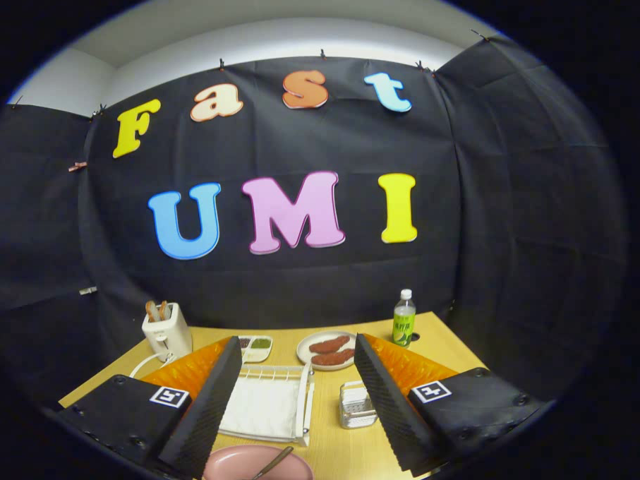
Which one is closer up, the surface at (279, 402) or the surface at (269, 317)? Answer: the surface at (279, 402)
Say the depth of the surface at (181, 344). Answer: 53.4 cm
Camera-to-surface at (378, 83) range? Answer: 78.5 cm
